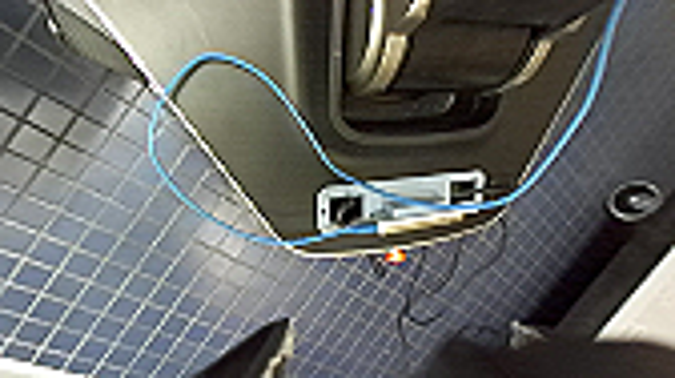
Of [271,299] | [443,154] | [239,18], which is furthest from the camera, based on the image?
[271,299]

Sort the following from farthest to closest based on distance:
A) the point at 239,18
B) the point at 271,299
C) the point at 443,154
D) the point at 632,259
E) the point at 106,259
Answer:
1. the point at 632,259
2. the point at 271,299
3. the point at 106,259
4. the point at 443,154
5. the point at 239,18

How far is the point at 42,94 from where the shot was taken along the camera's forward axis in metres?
0.52

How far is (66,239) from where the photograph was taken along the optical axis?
602 millimetres

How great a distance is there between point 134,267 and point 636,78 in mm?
1371

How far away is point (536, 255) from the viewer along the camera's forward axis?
1.13 meters

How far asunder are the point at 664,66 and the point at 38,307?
1654mm

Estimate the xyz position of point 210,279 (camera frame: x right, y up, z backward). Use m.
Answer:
(-0.246, -0.163, -0.726)

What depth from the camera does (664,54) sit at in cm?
103.0

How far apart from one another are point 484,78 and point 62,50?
1.860 feet

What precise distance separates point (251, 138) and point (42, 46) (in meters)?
0.41

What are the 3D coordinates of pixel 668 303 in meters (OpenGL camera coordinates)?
(0.945, -0.295, -1.001)

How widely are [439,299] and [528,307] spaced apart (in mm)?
406

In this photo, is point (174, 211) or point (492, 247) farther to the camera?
point (492, 247)

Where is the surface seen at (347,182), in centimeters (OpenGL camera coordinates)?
(1.6, 1.7, -38.7)

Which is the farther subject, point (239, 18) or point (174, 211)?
point (174, 211)

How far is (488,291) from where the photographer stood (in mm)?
1104

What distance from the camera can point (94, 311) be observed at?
65.8 cm

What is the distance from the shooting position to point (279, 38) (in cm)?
32.1

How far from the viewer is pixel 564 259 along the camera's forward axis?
47.04 inches

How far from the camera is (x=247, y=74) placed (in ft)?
1.05

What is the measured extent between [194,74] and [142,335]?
2.011 feet
